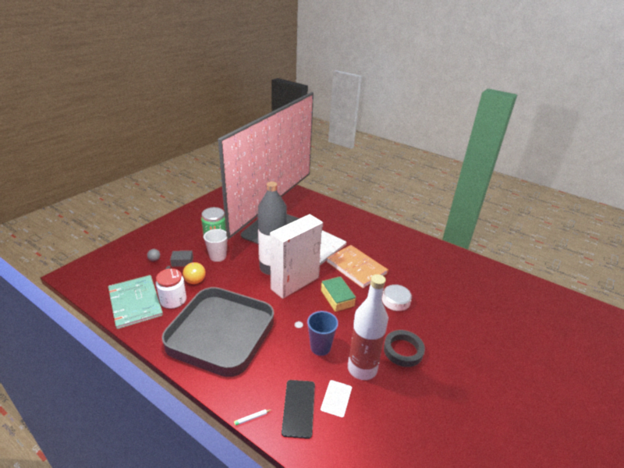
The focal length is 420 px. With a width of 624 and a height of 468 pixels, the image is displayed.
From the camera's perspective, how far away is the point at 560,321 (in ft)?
4.141

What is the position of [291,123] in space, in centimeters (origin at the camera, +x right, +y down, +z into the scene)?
(-7.1, -38.1, 145.6)

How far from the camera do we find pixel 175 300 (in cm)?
121.9

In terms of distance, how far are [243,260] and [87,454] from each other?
686mm

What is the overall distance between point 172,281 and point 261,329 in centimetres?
28.6

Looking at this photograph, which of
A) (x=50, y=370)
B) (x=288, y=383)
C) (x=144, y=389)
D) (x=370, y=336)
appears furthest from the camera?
(x=288, y=383)

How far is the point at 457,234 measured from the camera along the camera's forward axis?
263.5 cm

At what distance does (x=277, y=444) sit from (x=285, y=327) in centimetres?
33.8

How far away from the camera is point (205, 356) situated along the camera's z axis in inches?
43.11

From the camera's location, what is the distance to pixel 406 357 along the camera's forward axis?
109.6 centimetres

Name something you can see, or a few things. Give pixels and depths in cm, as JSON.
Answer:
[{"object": "pen", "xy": [251, 417], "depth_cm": 95.5}, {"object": "tray", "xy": [219, 331], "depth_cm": 116.6}, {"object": "jar", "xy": [213, 220], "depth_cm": 146.4}]

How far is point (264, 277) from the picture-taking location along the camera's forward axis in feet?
4.487

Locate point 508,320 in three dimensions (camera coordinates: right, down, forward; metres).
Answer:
(0.584, 0.257, 1.258)

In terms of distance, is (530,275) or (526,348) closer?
(526,348)

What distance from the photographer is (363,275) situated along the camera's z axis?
137.1 cm

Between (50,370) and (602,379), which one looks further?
(602,379)

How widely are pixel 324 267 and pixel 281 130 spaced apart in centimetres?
48.1

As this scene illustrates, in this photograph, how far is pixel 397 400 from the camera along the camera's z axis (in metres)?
1.019
